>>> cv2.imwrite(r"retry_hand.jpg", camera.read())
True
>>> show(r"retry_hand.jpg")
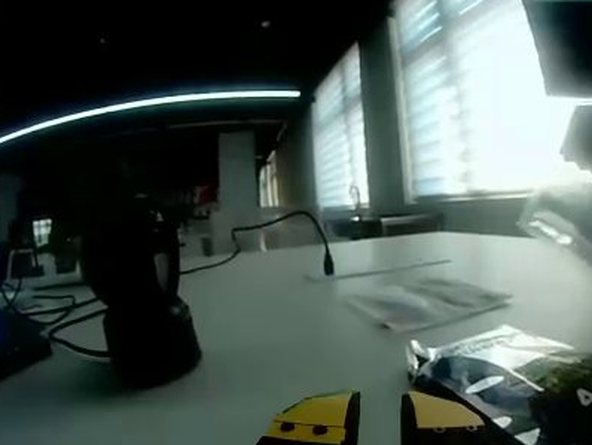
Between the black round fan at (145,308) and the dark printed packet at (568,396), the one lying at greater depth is the black round fan.
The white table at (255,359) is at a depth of 280 mm.
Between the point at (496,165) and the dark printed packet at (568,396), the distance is 1707 mm.
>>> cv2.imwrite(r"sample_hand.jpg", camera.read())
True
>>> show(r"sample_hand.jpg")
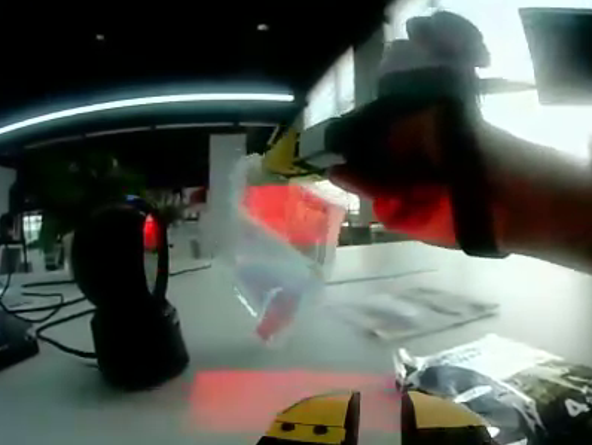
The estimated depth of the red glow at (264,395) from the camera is 212 mm.
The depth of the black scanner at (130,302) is 218 mm.
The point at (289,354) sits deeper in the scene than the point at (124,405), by 98 mm.
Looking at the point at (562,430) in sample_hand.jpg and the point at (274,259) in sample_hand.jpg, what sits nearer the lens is the point at (562,430) in sample_hand.jpg.
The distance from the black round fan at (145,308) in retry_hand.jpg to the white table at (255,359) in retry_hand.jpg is 115 mm.
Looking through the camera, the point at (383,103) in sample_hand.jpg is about 176 mm away.
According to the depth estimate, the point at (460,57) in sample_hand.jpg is 150 mm from the camera.
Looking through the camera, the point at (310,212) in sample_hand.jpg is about 262 mm away.
